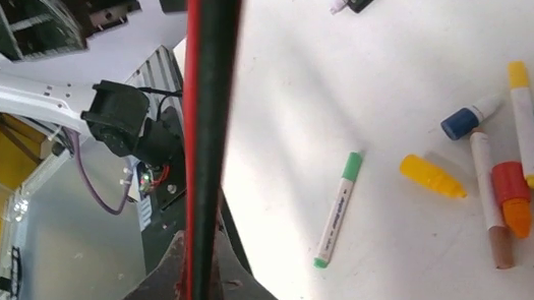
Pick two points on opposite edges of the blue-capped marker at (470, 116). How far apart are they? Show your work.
Physical span: about 5.7 cm
Endpoints: (445, 134), (500, 96)
Span in pixels = sqrt((500 - 445)^2 + (134 - 96)^2) = 67 px
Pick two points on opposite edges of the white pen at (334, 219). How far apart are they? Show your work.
Physical span: about 12.2 cm
Endpoints: (319, 267), (357, 152)
Span in pixels = sqrt((357 - 319)^2 + (267 - 152)^2) = 121 px
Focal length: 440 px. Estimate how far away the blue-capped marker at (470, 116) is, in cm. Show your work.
Depth = focal length * physical span / span in pixels = 440 * 5.7 / 67 = 37.4 cm
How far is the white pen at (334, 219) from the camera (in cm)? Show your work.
Depth = focal length * physical span / span in pixels = 440 * 12.2 / 121 = 44.4 cm
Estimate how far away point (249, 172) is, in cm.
54.7
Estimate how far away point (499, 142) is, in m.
0.358
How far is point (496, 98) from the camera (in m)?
0.374
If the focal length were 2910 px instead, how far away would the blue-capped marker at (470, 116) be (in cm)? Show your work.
Depth = focal length * physical span / span in pixels = 2910 * 5.7 / 67 = 247.6 cm
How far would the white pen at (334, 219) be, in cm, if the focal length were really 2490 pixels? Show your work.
Depth = focal length * physical span / span in pixels = 2490 * 12.2 / 121 = 251.1 cm
